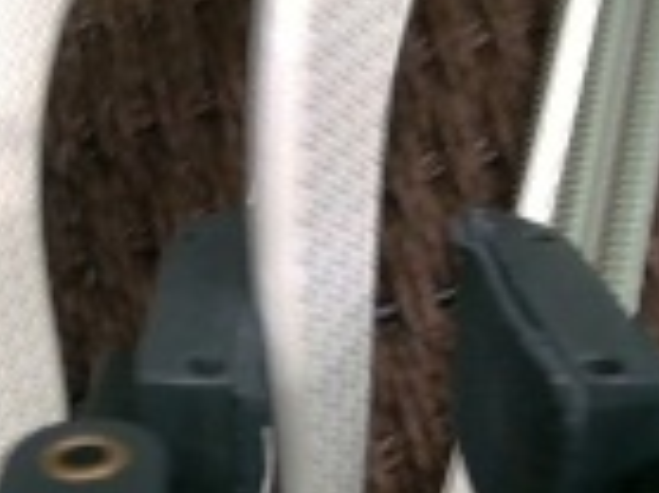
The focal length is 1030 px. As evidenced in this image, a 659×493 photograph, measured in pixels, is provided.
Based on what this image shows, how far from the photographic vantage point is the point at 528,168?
0.205m

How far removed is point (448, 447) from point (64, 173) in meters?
0.089

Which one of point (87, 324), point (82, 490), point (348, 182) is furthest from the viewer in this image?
point (87, 324)

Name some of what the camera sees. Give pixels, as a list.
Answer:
- cream hanger [324, 97]

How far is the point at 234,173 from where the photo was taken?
0.200 metres

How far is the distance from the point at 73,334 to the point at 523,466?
0.121m

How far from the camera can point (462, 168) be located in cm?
20.6

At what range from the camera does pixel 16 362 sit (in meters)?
0.108

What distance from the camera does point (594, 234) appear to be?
0.200 metres

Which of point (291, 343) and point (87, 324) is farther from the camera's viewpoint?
point (87, 324)

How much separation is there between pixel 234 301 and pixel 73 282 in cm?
10.8

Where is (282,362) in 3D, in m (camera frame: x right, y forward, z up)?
(-0.004, 0.088, -0.010)

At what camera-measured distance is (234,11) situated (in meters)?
0.213

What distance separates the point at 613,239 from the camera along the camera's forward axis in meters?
0.200

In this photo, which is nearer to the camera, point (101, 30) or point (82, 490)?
point (82, 490)

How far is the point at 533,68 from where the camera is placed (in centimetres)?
21.5

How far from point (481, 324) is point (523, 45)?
0.137m

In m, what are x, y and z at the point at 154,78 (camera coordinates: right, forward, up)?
(-0.036, 0.205, 0.034)
